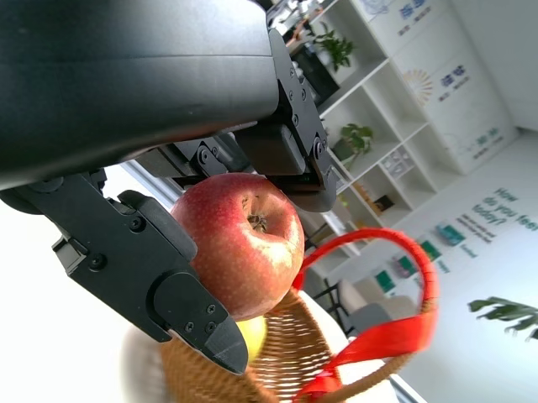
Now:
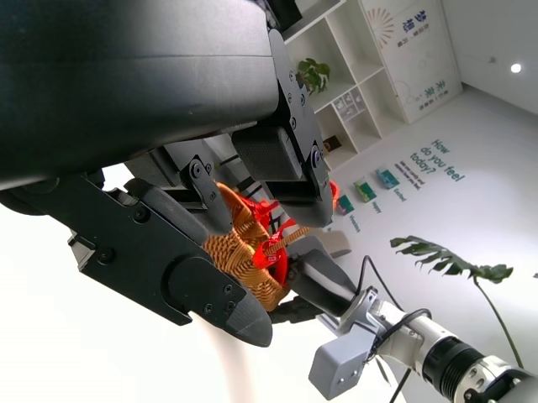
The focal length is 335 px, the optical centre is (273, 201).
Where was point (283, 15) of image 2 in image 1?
[321, 89]
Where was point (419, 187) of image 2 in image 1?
[490, 241]
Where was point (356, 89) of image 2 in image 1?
[402, 147]
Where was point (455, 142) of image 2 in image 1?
[522, 188]
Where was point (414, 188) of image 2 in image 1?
[484, 242]
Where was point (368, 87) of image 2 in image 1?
[415, 144]
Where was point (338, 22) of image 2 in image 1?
[375, 87]
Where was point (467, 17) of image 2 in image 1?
[510, 64]
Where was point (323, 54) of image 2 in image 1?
[364, 119]
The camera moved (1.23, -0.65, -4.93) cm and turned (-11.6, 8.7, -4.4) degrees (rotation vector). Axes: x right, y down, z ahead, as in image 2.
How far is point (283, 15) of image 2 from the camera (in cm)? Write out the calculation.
Match in image 1: (321, 89)
Lens distortion: small
Without the rotation = (321, 89) rotated by (11.6, -8.7, 4.4) degrees = (284, 11)
Shift in y = 11 - 15 = -4 px, too small to triangulate
Depth ≈ 330.9 cm
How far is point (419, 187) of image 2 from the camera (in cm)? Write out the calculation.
Match in image 1: (490, 241)
Lens distortion: small
Without the rotation = (490, 241) rotated by (11.6, -8.7, 4.4) degrees = (422, 186)
Shift in x = 422 - 419 = 3 px, too small to triangulate
Depth ≈ 327.4 cm
